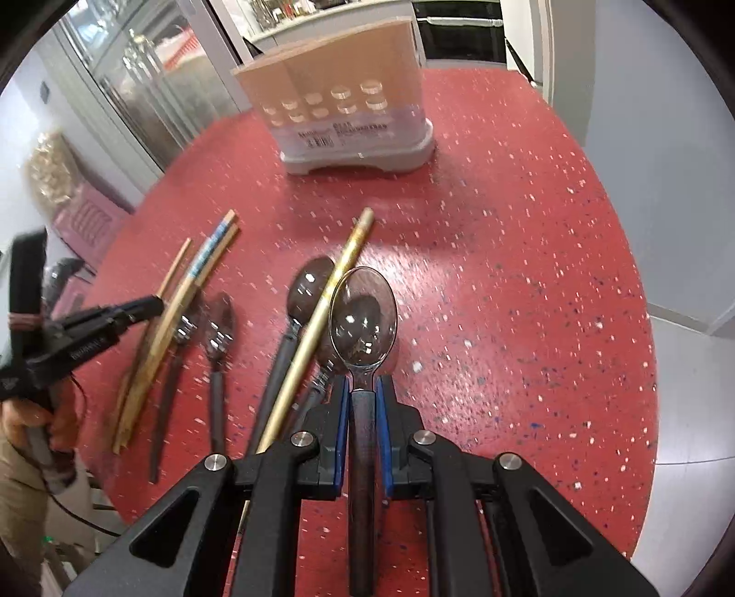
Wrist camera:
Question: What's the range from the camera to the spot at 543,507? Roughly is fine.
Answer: 2 inches.

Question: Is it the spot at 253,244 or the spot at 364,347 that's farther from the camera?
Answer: The spot at 253,244.

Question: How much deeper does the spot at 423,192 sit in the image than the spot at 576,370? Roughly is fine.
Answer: 3 inches.

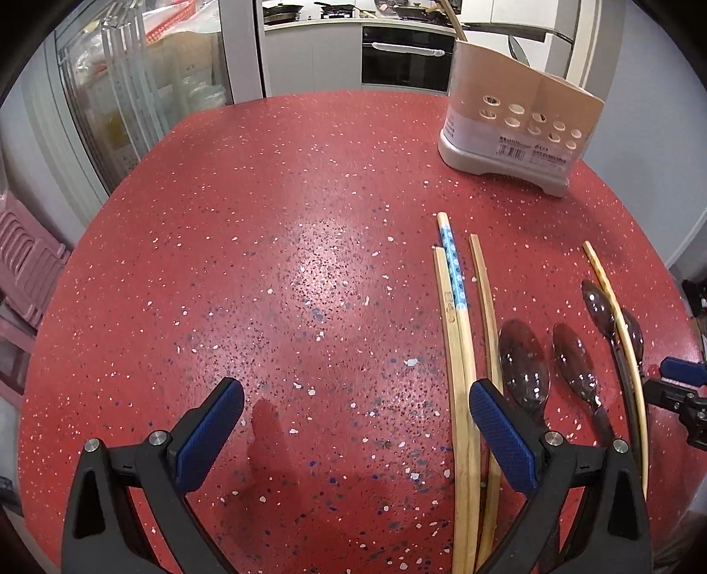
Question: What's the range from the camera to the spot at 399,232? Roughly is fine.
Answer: 7 inches.

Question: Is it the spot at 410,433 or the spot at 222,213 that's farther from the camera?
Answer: The spot at 222,213.

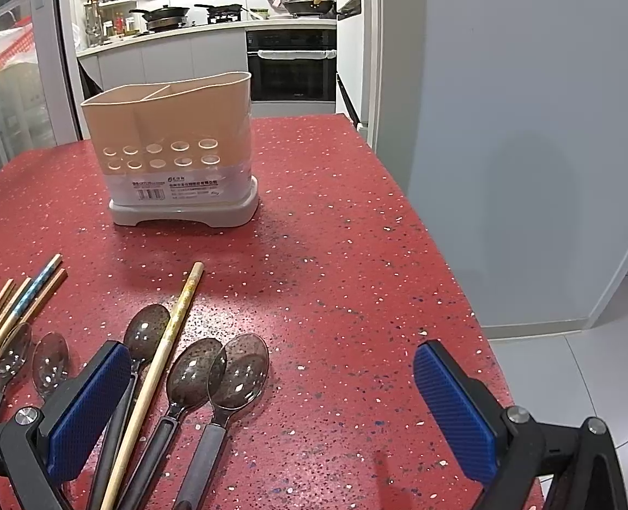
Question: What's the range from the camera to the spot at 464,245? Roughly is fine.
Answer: 26 inches.

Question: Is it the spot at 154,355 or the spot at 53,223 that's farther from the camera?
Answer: The spot at 53,223.

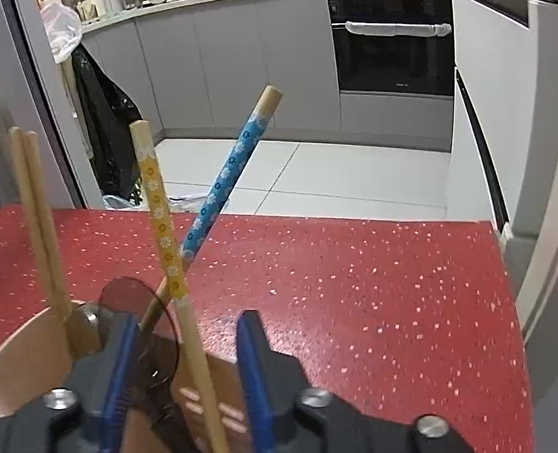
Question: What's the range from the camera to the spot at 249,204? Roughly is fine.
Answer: 62 inches.

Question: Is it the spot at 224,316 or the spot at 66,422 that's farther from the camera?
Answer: The spot at 224,316.

